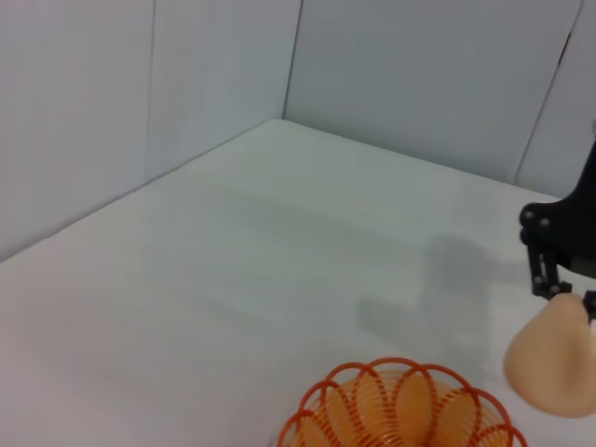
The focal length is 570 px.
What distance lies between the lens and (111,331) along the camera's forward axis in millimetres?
423

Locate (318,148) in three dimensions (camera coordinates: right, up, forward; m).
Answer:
(0.041, 0.117, 0.856)

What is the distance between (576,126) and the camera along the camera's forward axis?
81.6cm

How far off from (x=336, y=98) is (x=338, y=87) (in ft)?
0.060

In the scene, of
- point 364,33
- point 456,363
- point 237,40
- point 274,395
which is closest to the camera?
point 274,395

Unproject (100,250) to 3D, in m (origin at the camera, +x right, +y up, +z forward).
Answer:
(-0.172, -0.023, 0.511)

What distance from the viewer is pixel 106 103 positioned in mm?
537

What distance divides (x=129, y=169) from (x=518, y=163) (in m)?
0.574

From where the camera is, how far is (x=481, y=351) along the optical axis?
488mm

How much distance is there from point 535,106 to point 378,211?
31.6cm

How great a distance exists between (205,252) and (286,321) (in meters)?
0.117

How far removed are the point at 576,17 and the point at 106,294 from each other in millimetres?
699

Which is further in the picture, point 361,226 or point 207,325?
point 361,226

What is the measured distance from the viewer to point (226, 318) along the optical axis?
18.16 inches

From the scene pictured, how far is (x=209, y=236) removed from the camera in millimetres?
570

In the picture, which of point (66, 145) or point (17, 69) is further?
point (66, 145)

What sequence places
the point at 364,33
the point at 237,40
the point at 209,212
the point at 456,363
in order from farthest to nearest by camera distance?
the point at 364,33
the point at 237,40
the point at 209,212
the point at 456,363

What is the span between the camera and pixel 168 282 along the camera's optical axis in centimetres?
48.9

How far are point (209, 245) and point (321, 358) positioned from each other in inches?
6.86

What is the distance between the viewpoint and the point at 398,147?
36.05 inches

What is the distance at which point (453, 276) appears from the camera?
59.2cm

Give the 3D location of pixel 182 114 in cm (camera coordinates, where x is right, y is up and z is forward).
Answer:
(-12.9, 13.1, 66.7)

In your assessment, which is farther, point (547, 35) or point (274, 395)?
point (547, 35)
